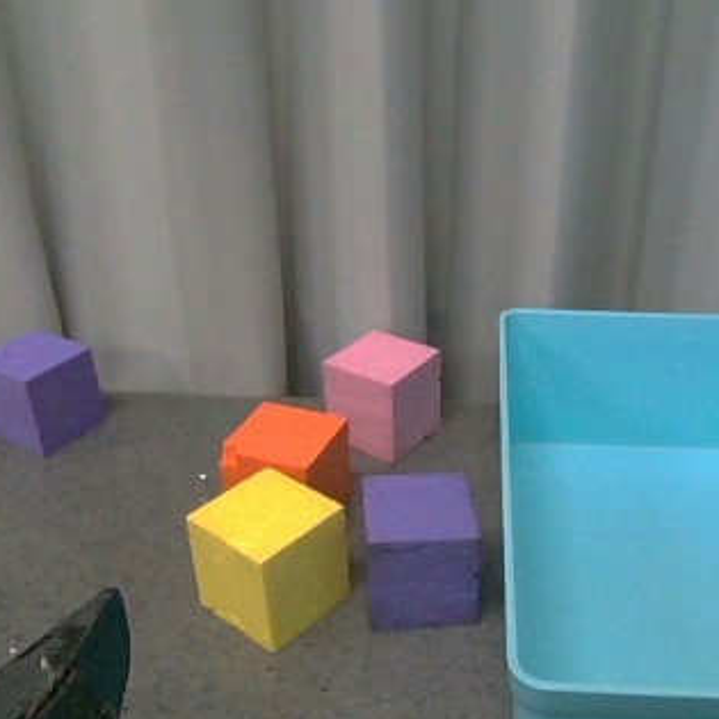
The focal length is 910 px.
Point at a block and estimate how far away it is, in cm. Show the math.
Location: (268, 542)
Opposite edges: (224, 491), (319, 617)
Size in pixels = √((319 − 224)² + (617 − 491)²) = 158 px
Real size ≈ 8.4 cm
Depth = focal length × real size / size in pixels = 910 × 8.4 / 158 = 48.4 cm
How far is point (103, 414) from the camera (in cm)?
68.2
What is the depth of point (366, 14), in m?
0.577
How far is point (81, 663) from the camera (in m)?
0.085
